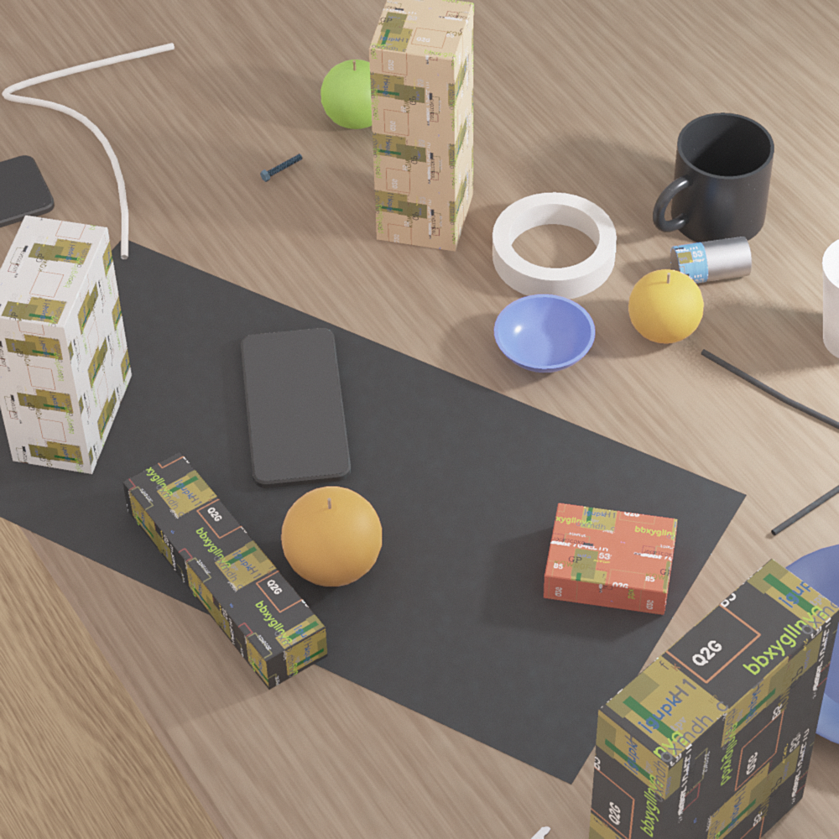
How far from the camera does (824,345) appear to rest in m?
1.918

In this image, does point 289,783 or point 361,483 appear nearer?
point 289,783

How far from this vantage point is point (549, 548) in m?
1.753

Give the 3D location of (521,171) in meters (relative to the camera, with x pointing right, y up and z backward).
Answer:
(0.089, 0.216, -2.055)

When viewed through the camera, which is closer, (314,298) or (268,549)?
(268,549)

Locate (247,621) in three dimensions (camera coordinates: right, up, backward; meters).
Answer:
(-0.124, -0.145, -1.702)

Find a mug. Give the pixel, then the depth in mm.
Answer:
[716, 196], 1948 mm

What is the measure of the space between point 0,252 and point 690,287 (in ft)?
1.917

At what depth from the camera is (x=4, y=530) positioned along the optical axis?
117.67 inches

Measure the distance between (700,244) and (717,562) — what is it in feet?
1.002

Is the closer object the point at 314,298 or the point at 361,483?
the point at 361,483

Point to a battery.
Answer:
(712, 259)

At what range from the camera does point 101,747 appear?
277.7 cm

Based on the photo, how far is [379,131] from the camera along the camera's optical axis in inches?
75.07

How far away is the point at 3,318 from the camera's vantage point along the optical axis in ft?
5.643

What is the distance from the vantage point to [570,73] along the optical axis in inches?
84.13

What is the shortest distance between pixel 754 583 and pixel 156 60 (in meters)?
0.917

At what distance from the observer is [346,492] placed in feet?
5.724

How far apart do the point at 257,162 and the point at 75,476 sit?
0.374m
